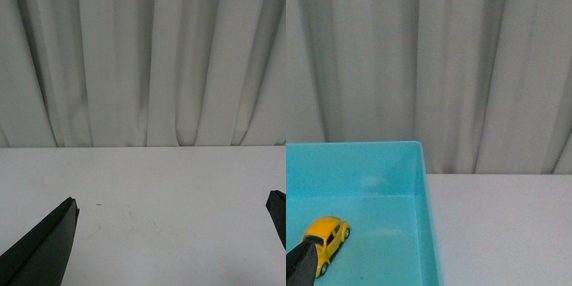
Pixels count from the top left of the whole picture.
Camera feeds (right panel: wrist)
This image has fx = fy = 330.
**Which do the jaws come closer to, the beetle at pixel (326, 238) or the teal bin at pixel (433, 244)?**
teal bin

